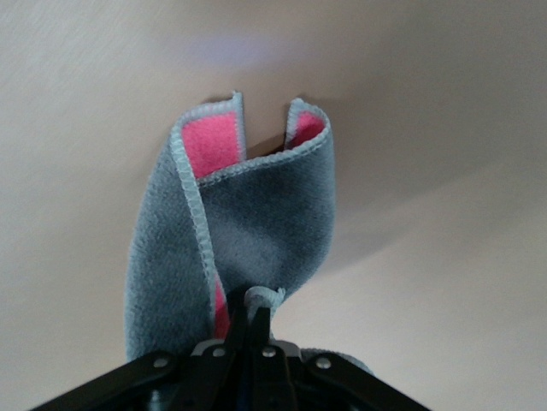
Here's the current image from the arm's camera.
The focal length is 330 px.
Input: What's the camera-distance offset of the surface at <413, 168> beyond the surface at <357, 56>?
Options: 3.7 cm | 2.6 cm | 5.4 cm | 1.8 cm
Output: 3.7 cm
Input: What's the camera-distance offset of the surface at <365, 301> beyond the surface at <260, 284>?
Options: 4.6 cm | 1.5 cm | 8.0 cm | 2.6 cm
Output: 8.0 cm
Input: From the camera's point of view, is the surface at <285, 92> more than 7 cm away?
Options: Yes | No
Output: Yes
Input: I'm checking: the cloth at <247, 241> further than 10 cm from the camera?
Options: No | Yes
Output: Yes
Input: Report the depth value at the surface at <289, 62>.
Options: 5.6 cm | 25.4 cm | 15.4 cm | 9.3 cm
Output: 15.4 cm
Input: I need to know: is the surface at <415, 388> over 60 cm from the camera?
Options: Yes | No
Output: No
